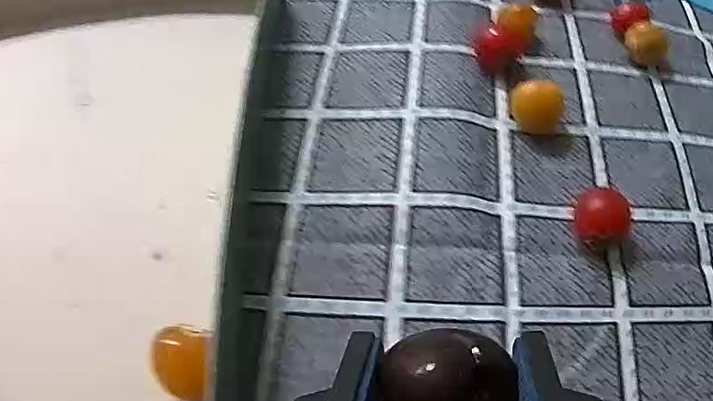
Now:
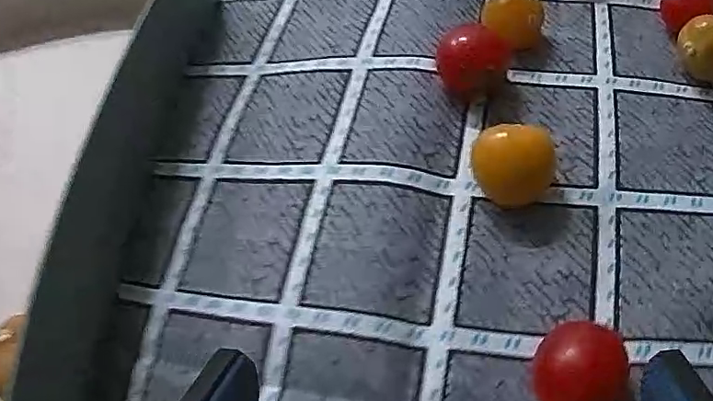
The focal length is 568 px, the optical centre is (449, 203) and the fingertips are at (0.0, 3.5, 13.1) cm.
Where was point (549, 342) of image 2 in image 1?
[583, 198]
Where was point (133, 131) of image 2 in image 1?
[259, 88]
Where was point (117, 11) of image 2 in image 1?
out of view
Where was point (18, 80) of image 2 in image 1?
[95, 50]
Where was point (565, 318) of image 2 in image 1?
[581, 196]
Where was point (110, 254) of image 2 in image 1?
[246, 172]
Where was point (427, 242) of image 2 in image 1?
[487, 154]
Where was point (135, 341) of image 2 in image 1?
[276, 230]
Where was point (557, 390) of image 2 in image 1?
[593, 223]
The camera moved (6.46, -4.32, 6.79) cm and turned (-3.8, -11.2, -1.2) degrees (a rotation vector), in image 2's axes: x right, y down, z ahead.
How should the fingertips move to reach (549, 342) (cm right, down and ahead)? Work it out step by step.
Same point in image 1: (583, 198)
Lens distortion: small
Corrected for the turn = (583, 198) rotated by (3.8, 11.2, 1.2) degrees = (709, 163)
Shift in y = 163 - 342 = -179 px
Pixels from centre = 163 - 203 = -40 px
Depth = (focal length × move down - pixels from centre × move ahead) / shift = (568 × (-4.32) - (-40) × 6.79) / (-179) = (-2453.76 - (-271.6)) / (-179) = -2182.16 / (-179) = 12.2 cm
Right of the camera = (x - centre x) × depth / focal length = (549 - 449) × 12.2 / 568 = 2.1 cm
Down from the camera = (y - centre y) × depth / focal length = (342 - 203) × 12.2 / 568 = 3.0 cm
Offset = (right, down, depth) - fingertips = (2.1, 3.0, 12.2) - (0.0, 3.5, 13.1) = (2.1, -0.5, -0.9) cm
Would the fingertips close on that exact spot? maybe
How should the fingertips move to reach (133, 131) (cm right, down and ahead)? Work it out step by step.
Same point in image 1: (259, 88)
Lens distortion: too large to triangulate
Depth ≈ 15.4 cm
Right of the camera ≈ -9.7 cm
Down from the camera ≈ -2.2 cm
Offset = (right, down, depth) - fingertips = (-9.7, -2.2, 15.4) - (0.0, 3.5, 13.1) = (-9.7, -5.7, 2.3) cm
Would the fingertips close on that exact spot? no
